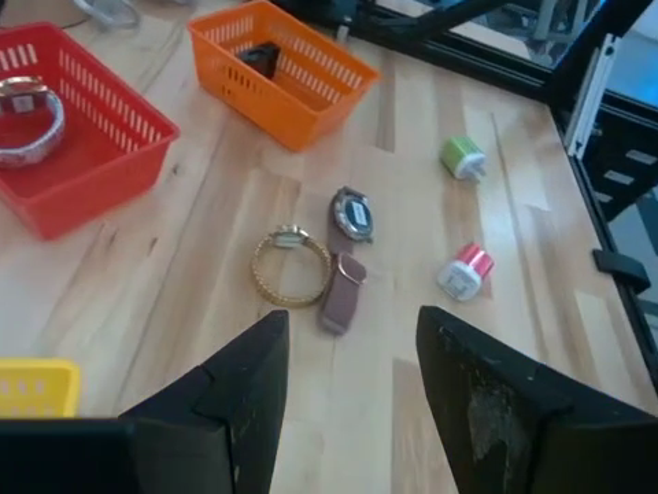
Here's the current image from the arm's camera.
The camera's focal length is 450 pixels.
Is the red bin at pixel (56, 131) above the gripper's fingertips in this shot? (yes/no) Yes.
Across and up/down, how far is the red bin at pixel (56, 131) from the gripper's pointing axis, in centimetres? To center the red bin at pixel (56, 131) on the tool axis, the gripper moves 20.0 centimetres left and 2.8 centimetres up.
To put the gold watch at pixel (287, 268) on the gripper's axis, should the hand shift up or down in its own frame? In the gripper's own frame, pointing straight at the gold watch at pixel (287, 268) requires the gripper to move down.
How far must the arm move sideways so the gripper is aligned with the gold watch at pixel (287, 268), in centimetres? Close to 3.4 centimetres left.
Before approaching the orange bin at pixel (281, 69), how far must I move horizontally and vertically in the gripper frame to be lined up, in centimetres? The alignment correction needed for the orange bin at pixel (281, 69) in gripper coordinates is 5.0 centimetres left and 7.6 centimetres up.
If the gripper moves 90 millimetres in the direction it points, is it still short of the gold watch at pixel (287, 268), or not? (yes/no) Yes.
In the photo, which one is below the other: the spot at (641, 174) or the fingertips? The fingertips appear below the spot at (641, 174) in the photo.
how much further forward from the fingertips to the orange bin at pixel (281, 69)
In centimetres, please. The orange bin at pixel (281, 69) is 40.7 centimetres ahead.
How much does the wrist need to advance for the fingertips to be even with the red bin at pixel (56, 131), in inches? That'd be 9.1 inches.
